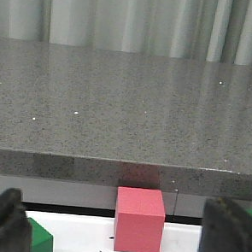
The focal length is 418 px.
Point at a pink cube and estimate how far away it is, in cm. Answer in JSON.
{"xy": [139, 218], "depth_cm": 52.0}
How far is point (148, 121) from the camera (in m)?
0.707
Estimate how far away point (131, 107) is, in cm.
76.0
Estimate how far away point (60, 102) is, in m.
0.742
